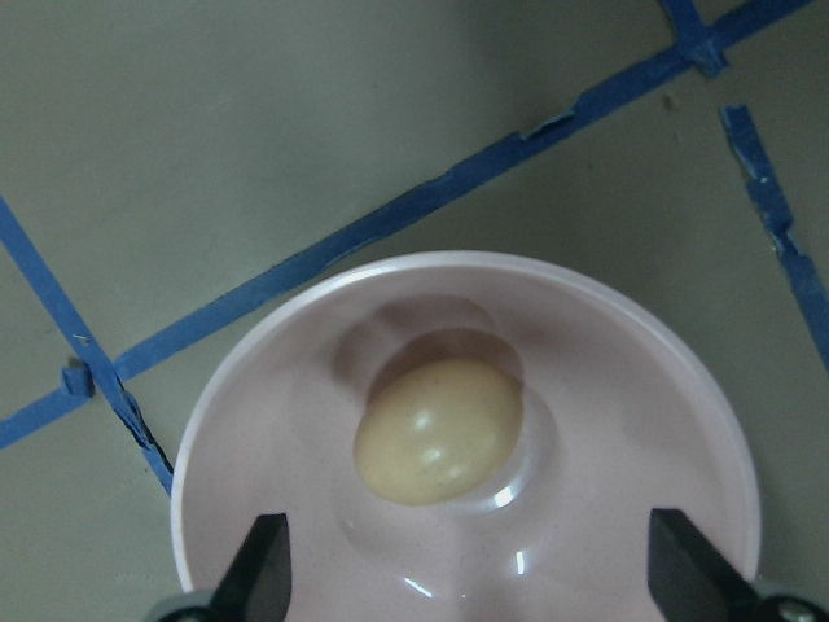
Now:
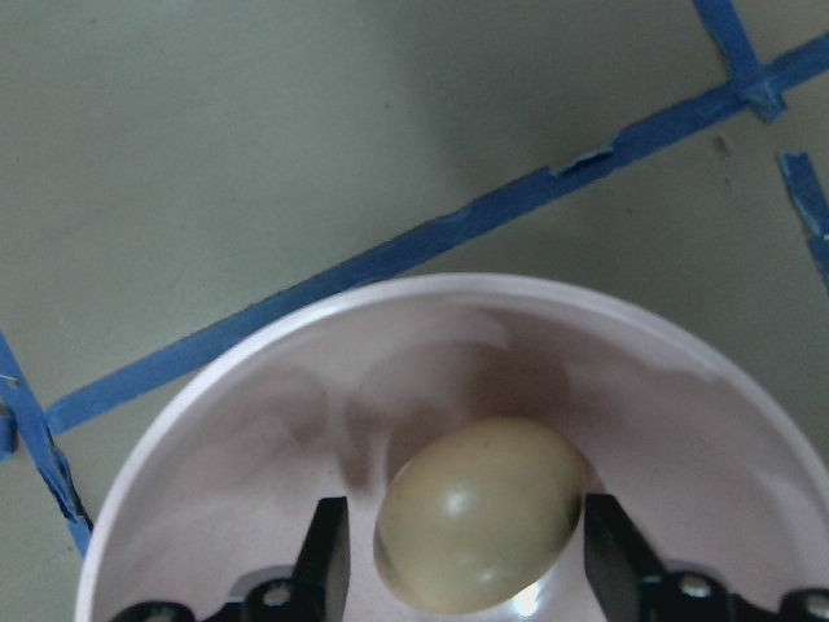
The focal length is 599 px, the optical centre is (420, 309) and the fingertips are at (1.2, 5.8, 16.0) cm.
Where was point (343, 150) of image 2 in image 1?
[341, 128]
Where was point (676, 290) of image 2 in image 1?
[632, 234]
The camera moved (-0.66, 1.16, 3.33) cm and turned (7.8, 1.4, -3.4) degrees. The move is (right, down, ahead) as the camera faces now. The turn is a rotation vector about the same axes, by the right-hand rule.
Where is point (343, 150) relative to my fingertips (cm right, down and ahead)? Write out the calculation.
Match in image 1: (341, 128)
Lens distortion: small
Corrected for the turn = (341, 128) rotated by (-7.8, -1.4, 3.4) degrees = (337, 209)
Disparity in y = 209 − 150 = 59 px
Pixels from centre = 209 − 309 = -100 px
Depth = (focal length × move down − pixels from centre × move ahead) / disparity = (599 × 1.16 − (-100) × 3.33) / 59 = (694.84 − (-333)) / 59 = 1027.84 / 59 = 17.4 cm
Right of the camera = (x − centre x) × depth / focal length = (343 − 420) × 17.4 / 599 = -2.2 cm
Down from the camera = (y − centre y) × depth / focal length = (150 − 309) × 17.4 / 599 = -4.6 cm
From the fingertips = (right, down, depth) − fingertips = (-2.2, -4.6, 17.4) − (1.2, 5.8, 16.0) = (-3.4, -10.4, 1.4) cm
Would closing now pinch that exact spot? no
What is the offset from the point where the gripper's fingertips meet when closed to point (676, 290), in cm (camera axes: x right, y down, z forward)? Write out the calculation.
Match in image 1: (632, 234)
Lens distortion: small
Corrected for the turn = (632, 234) rotated by (-7.8, -1.4, 3.4) degrees = (616, 328)
Disparity in x = 616 − 676 = -60 px
Pixels from centre = 616 − 420 = 196 px
Depth = (focal length × move right − pixels from centre × move ahead) / disparity = (599 × (-0.66) − 196 × 3.33) / (-60) = (-395.34 − 652.68) / (-60) = -1048.02 / (-60) = 17.5 cm
Right of the camera = (x − centre x) × depth / focal length = (676 − 420) × 17.5 / 599 = 7.5 cm
Down from the camera = (y − centre y) × depth / focal length = (290 − 309) × 17.5 / 599 = -0.6 cm
From the fingertips = (right, down, depth) − fingertips = (7.5, -0.6, 17.5) − (1.2, 5.8, 16.0) = (6.3, -6.4, 1.5) cm
Would closing now pinch that exact spot? no
